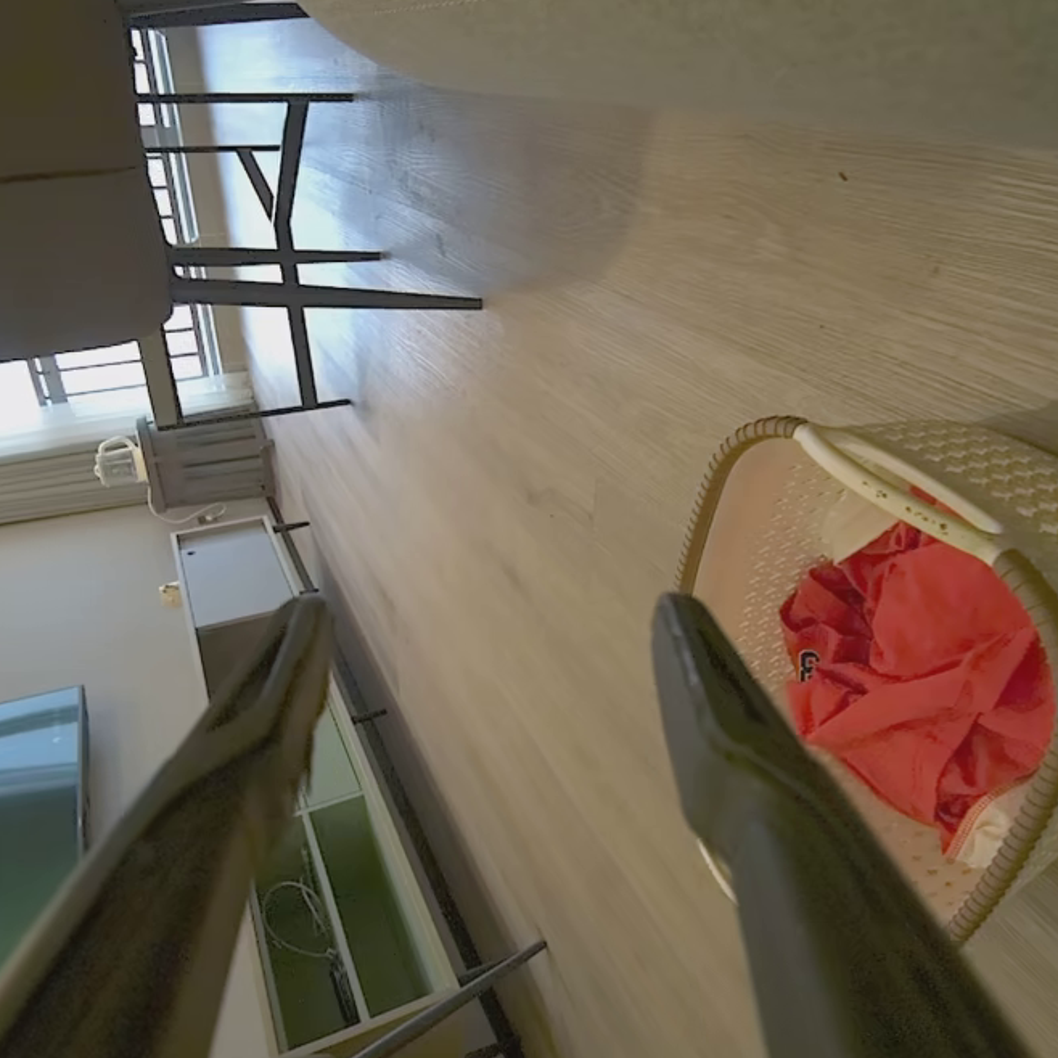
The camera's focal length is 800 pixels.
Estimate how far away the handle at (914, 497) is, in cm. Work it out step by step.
Physical span ≈ 10.4 cm
Edges: (796, 429), (1006, 551)
Span in the image = √((1006 − 796)² + (551 − 429)²) = 243 px
Distance = focal length × physical span / span in the image = 800 × 10.4 / 243 = 34.2 cm
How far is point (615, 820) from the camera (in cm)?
105.4
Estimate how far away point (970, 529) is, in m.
0.317
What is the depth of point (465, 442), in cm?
134.8
